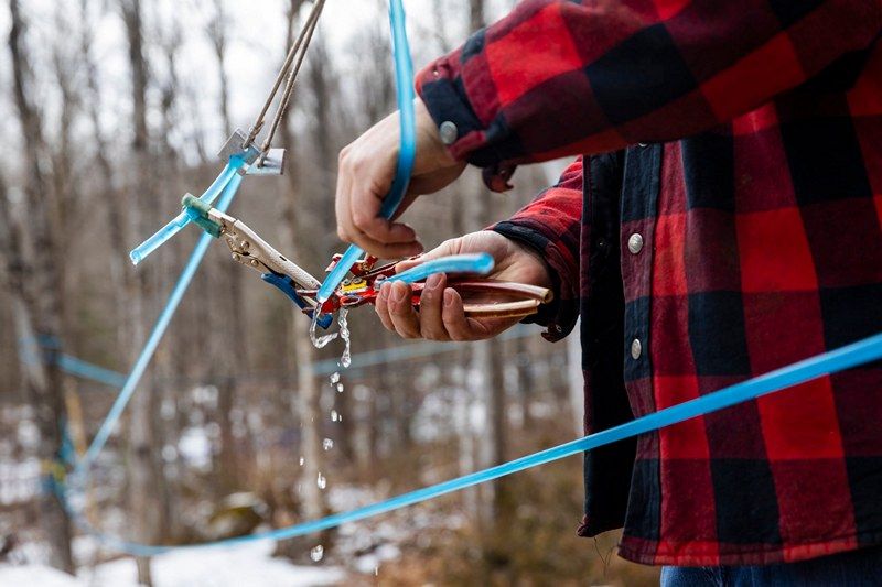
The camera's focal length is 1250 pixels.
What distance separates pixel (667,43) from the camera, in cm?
~81 cm.
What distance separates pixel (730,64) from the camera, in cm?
~81 cm.
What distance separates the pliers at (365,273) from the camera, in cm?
~111 cm.
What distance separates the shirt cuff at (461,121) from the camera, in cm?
~85 cm.
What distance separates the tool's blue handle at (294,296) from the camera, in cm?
~109 cm.
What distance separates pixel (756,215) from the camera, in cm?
~90 cm.
